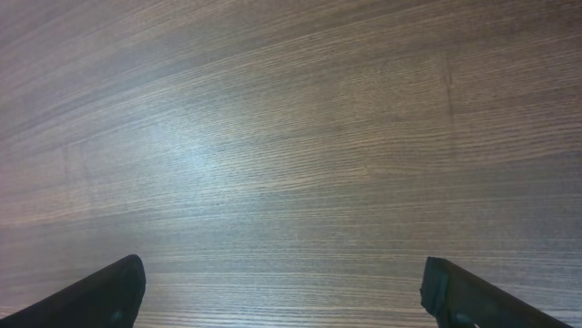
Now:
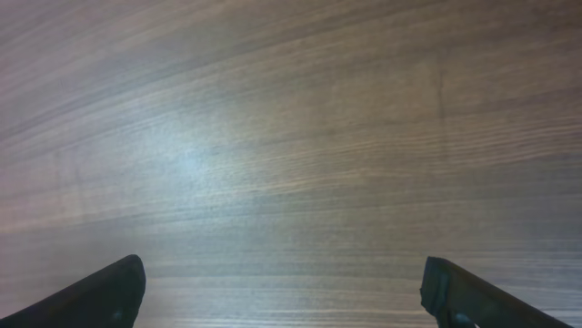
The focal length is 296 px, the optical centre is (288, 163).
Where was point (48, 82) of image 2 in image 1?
[57, 78]
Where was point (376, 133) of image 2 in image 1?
[383, 130]
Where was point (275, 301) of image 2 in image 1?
[281, 297]
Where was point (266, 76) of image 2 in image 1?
[273, 73]
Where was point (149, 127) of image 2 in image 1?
[156, 123]
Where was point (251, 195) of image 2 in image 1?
[257, 191]
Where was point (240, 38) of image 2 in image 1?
[247, 34]
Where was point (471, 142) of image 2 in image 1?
[481, 139]
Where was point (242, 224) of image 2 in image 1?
[248, 220]
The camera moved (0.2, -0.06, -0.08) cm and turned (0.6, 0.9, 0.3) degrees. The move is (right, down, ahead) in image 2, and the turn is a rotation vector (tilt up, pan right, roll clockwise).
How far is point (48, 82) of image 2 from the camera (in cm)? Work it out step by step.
Same point in image 1: (57, 78)
Lens distortion: small
With the camera's turn undone = (57, 78) rotated by (-0.6, -0.9, -0.3) degrees = (50, 82)
Parallax in x = 50 - 48 = 2 px, too small to triangulate
Depth by eye: about 41.3 cm
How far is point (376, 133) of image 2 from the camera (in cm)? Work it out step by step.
Same point in image 1: (383, 130)
Lens distortion: small
With the camera's turn undone = (383, 130) rotated by (-0.6, -0.9, -0.3) degrees = (378, 133)
Parallax in x = 378 - 376 = 2 px, too small to triangulate
Depth by eye: about 27.2 cm
